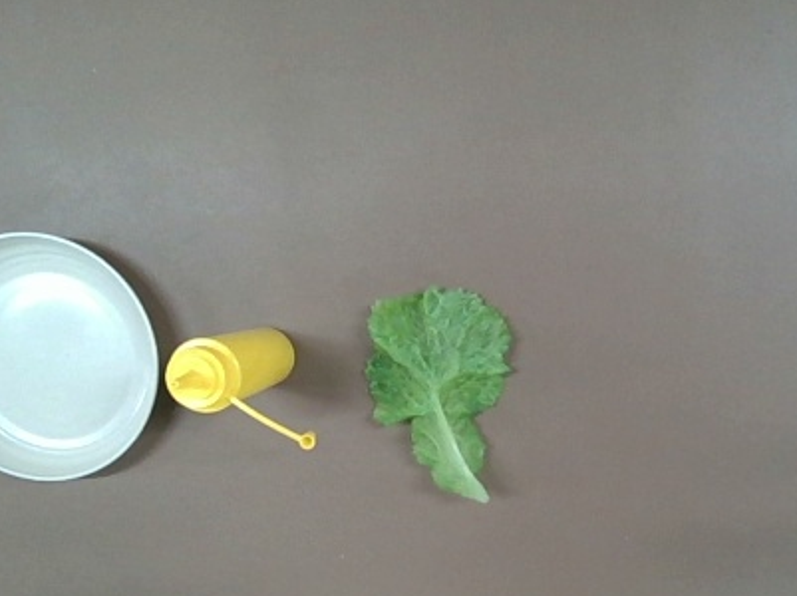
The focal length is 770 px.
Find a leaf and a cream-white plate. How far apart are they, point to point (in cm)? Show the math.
Leaf: at (436, 370), depth ≈ 59.6 cm
Cream-white plate: at (34, 342), depth ≈ 62.5 cm
Gap across the image ≈ 33.1 cm
Depth gap = 62.5 - 59.6 = 2.9 cm
Total distance = √(gap across the image² + depth gap²) = √(33.1² + 2.9²) = 33.2 cm
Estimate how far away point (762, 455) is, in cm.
62.0
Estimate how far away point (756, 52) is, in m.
0.567
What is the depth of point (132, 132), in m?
0.597
